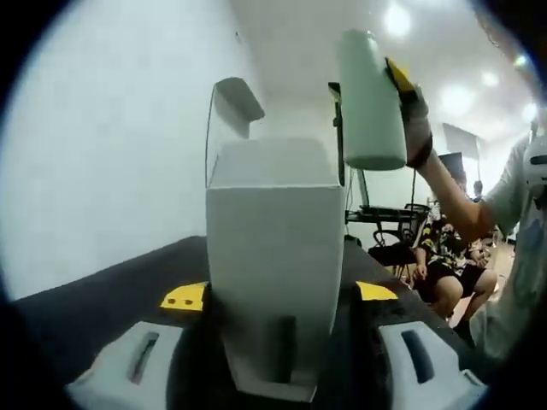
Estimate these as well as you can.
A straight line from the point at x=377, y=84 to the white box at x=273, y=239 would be 6 inches long.
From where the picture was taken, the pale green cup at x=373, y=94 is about 5 inches away.
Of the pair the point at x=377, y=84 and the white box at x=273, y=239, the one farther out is the point at x=377, y=84.
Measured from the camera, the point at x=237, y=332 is 3 inches away.
